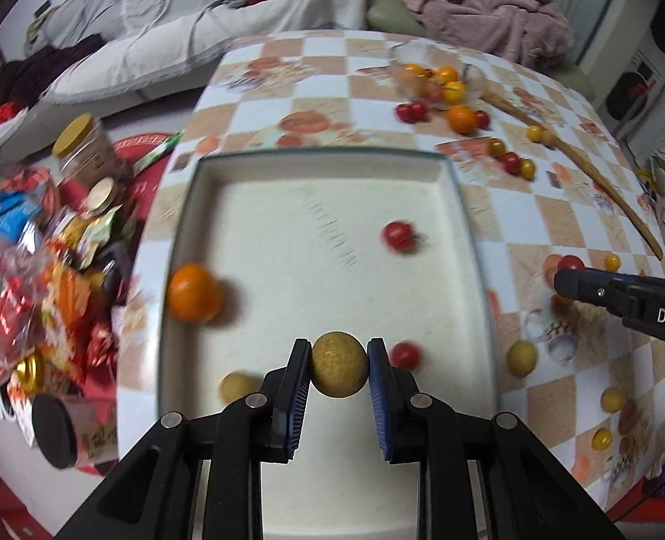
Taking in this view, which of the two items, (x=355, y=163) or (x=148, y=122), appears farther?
(x=148, y=122)

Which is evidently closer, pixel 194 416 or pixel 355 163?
pixel 194 416

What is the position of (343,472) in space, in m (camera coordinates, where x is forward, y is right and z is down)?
(0.149, 0.006, 0.131)

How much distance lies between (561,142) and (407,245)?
340mm

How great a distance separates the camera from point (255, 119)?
270 mm

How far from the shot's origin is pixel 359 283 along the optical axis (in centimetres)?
19.8

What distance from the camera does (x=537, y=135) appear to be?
270mm

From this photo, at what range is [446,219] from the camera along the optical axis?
0.705 feet

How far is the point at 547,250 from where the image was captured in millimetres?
218

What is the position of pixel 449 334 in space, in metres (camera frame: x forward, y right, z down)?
(0.185, 0.083, 0.046)

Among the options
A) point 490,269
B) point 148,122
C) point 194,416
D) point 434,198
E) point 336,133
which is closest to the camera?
point 194,416

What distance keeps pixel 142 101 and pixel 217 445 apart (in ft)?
4.99

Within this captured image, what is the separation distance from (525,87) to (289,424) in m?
0.59

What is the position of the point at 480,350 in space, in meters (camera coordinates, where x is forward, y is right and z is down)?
(0.166, 0.100, 0.054)

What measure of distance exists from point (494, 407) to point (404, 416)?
11.8 cm

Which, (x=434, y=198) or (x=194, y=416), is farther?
(x=434, y=198)

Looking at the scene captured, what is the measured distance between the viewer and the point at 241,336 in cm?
18.2

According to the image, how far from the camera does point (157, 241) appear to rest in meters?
0.21

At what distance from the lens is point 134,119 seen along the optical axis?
1.06m

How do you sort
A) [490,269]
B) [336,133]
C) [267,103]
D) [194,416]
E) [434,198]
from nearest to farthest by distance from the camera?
[194,416]
[490,269]
[434,198]
[336,133]
[267,103]

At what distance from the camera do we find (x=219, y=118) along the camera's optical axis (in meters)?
0.27

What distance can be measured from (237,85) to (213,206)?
0.681ft

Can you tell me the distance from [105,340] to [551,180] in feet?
2.03
